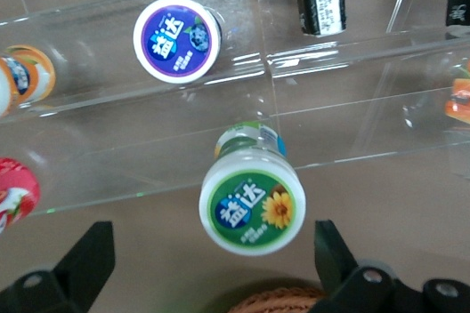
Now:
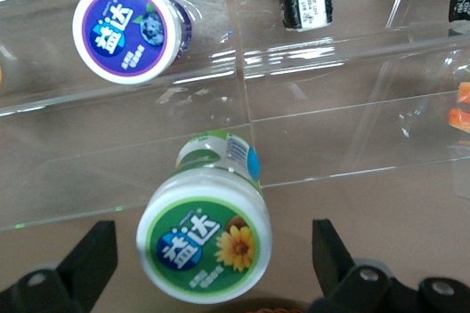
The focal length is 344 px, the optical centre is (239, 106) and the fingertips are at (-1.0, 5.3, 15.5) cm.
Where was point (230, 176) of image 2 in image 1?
[270, 154]
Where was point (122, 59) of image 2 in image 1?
[174, 62]
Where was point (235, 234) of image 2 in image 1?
[277, 198]
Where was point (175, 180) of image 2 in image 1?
[228, 158]
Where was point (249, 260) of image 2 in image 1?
[288, 220]
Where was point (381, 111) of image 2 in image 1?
[386, 104]
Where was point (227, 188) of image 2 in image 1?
[270, 162]
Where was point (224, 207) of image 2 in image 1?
[269, 177]
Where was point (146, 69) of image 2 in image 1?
[193, 71]
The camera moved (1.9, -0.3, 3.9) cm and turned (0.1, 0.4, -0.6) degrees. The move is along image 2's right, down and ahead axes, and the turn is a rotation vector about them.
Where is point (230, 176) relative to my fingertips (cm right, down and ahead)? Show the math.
Match in image 1: (270, 154)
Lens distortion: small
With the camera's turn undone = (270, 154) rotated by (-0.1, -0.4, 0.6) degrees = (267, 155)
Shift in x = 267 - 230 = 37 px
Pixels from centre = 267 - 239 = 28 px
Depth = (focal length * move right - pixels from centre * move ahead) / shift = (344 * 1.9 - 28 * 3.9) / 37 = (653.6 - 109.2) / 37 = 544.4 / 37 = 14.7 cm
Right of the camera = (x - centre x) * depth / focal length = (230 - 239) * 14.7 / 344 = -0.4 cm
Down from the camera = (y - centre y) * depth / focal length = (176 - 106) * 14.7 / 344 = 3.0 cm
From the fingertips = (right, down, depth) - fingertips = (-0.4, 3.0, 14.7) - (-1.0, 5.3, 15.5) = (0.6, -2.3, -0.8) cm
Is that point where the fingertips would close? no
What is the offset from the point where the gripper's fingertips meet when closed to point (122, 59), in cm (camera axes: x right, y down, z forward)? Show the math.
Match in image 1: (174, 62)
Lens distortion: small
With the camera's turn undone = (174, 62) rotated by (-0.1, -0.4, 0.6) degrees = (172, 62)
Shift in x = 172 - 122 = 50 px
Pixels from centre = 172 - 239 = -67 px
Depth = (focal length * move right - pixels from centre * move ahead) / shift = (344 * 1.9 - (-67) * 3.9) / 50 = (653.6 - (-261.3)) / 50 = 914.9 / 50 = 18.3 cm
Right of the camera = (x - centre x) * depth / focal length = (122 - 239) * 18.3 / 344 = -6.2 cm
Down from the camera = (y - centre y) * depth / focal length = (59 - 106) * 18.3 / 344 = -2.5 cm
From the fingertips = (right, down, depth) - fingertips = (-6.2, -2.5, 18.3) - (-1.0, 5.3, 15.5) = (-5.2, -7.8, 2.8) cm
Is that point where the fingertips would close? no
